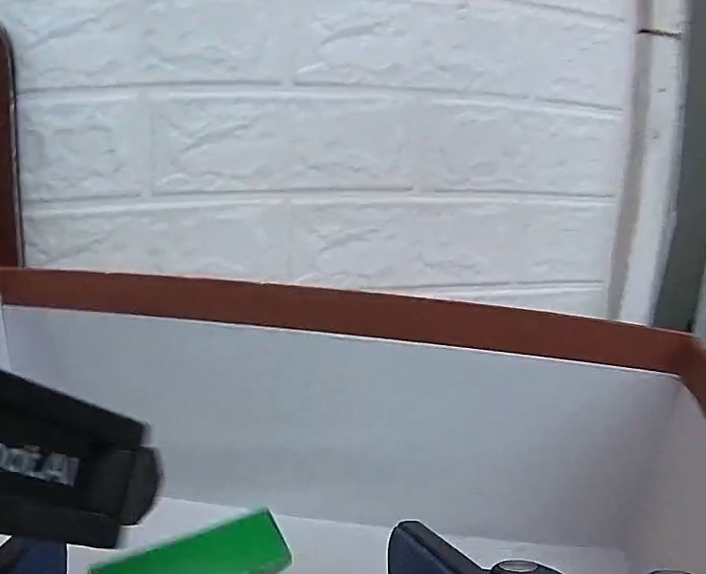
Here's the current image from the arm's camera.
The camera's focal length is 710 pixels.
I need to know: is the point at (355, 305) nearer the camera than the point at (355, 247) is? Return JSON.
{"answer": true}
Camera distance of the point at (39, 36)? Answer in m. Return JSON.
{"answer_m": 0.410}
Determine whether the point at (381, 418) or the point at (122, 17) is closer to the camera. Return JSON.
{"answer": "point at (381, 418)"}
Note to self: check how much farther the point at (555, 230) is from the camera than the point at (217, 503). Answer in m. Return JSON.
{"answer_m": 0.283}
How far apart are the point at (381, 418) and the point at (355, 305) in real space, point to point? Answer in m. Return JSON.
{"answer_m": 0.049}
